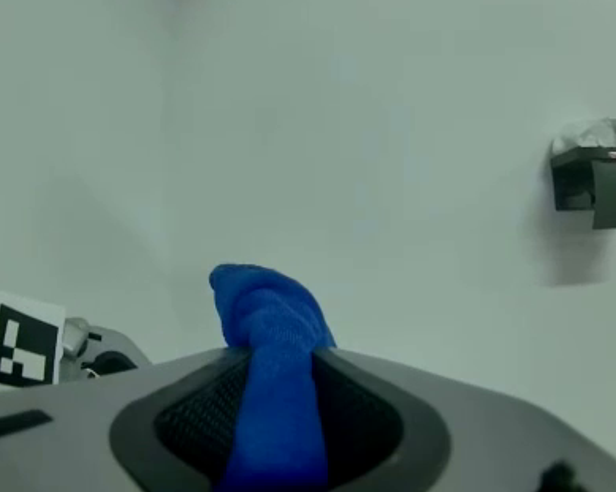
Prompt: Point (417, 37): less than 70 centimetres from camera?
Response: Yes

Prompt: How far away does point (87, 359) sit from the point where this was shot?
Response: 15.7 centimetres

Prompt: Estimate the true distance between point (417, 37) and point (315, 18).
Response: 27.0 centimetres

